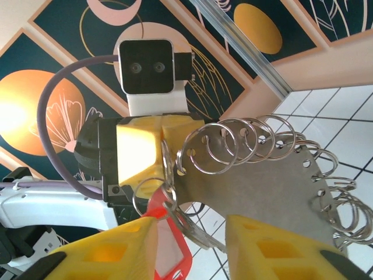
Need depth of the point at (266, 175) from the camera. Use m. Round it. About 0.14 m
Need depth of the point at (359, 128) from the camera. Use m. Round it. About 0.44 m
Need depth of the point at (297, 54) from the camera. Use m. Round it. About 0.63 m
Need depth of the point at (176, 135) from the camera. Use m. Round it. About 0.11 m
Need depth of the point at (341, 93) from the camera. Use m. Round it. About 0.55 m
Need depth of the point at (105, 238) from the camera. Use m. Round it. About 0.07 m
